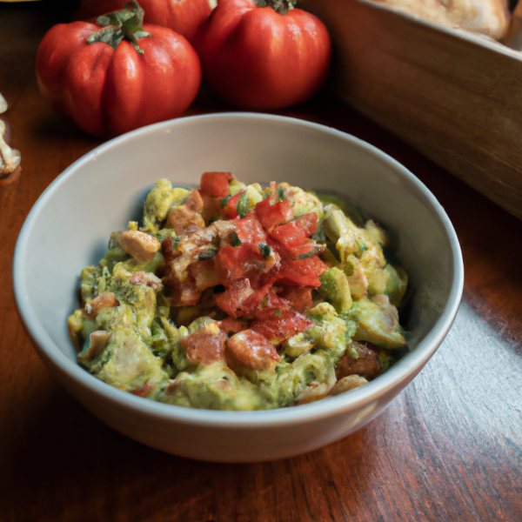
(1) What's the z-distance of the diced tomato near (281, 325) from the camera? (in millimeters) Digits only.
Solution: 235
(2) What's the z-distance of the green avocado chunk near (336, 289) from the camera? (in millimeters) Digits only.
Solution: 248
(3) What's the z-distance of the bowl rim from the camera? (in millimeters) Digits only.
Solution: 185
